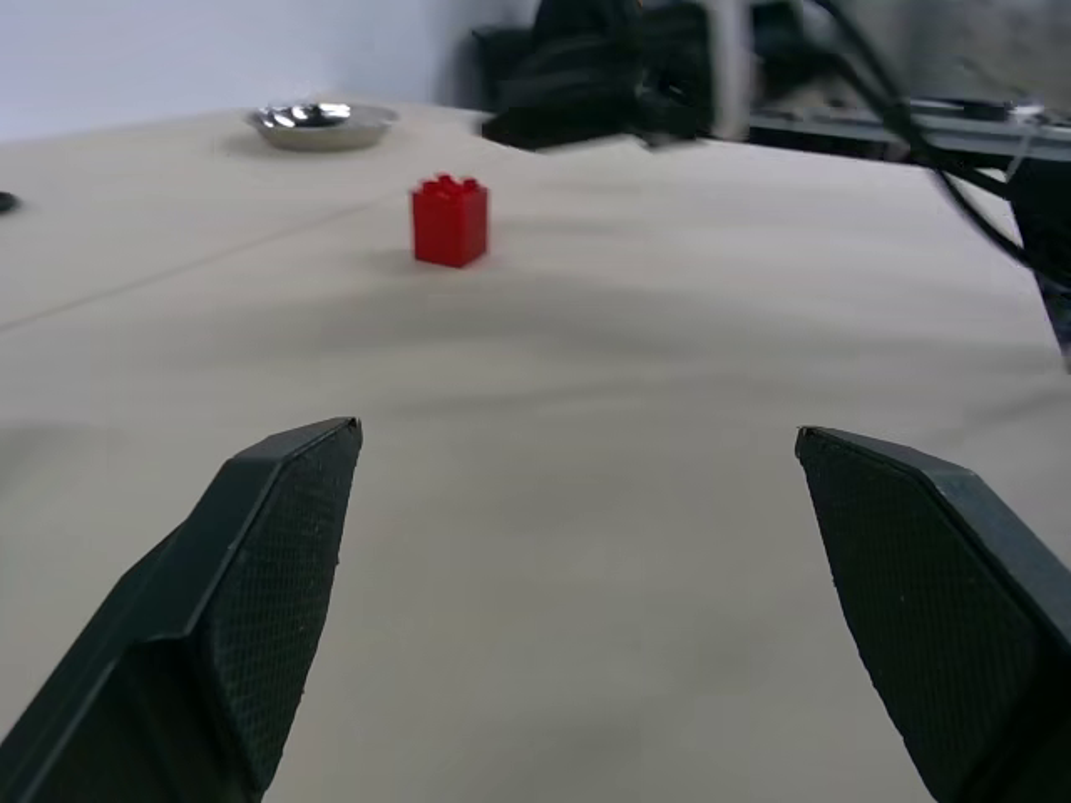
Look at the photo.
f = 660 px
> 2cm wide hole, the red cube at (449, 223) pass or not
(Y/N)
N.
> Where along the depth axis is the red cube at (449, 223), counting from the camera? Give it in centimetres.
I'd say 35.5cm.
